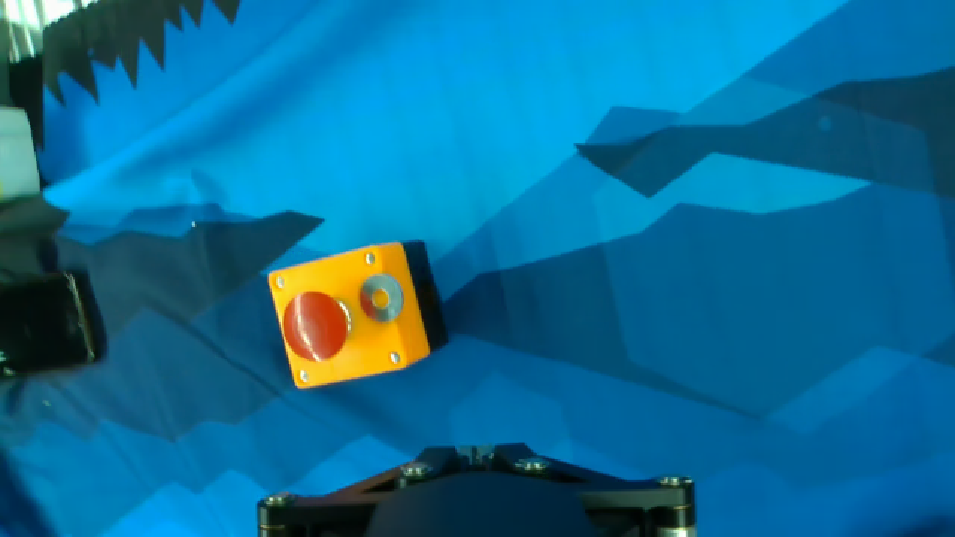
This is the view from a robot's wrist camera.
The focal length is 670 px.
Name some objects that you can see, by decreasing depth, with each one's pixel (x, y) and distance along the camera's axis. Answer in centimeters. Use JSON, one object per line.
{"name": "black plastic object", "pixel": [45, 324], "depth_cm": 56.5}
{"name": "white plastic object", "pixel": [20, 175], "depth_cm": 54.5}

